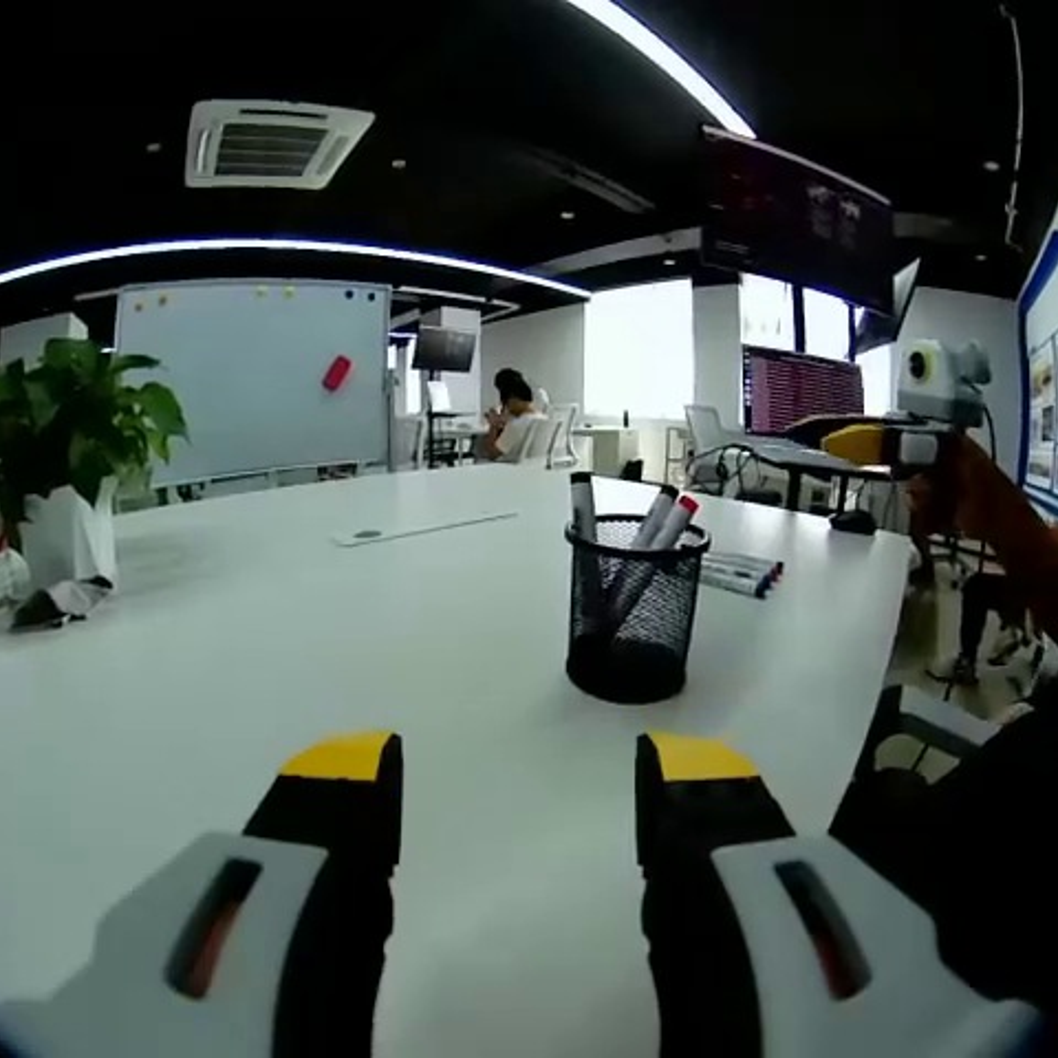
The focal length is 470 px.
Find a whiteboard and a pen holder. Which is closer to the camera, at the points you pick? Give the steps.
Whiteboard: at (247, 351), depth ≈ 113.5 cm
Pen holder: at (631, 596), depth ≈ 24.7 cm
Comparison: 24.7 < 113.5
Answer: pen holder
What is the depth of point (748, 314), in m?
3.980
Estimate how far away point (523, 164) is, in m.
2.639
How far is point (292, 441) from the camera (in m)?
1.292
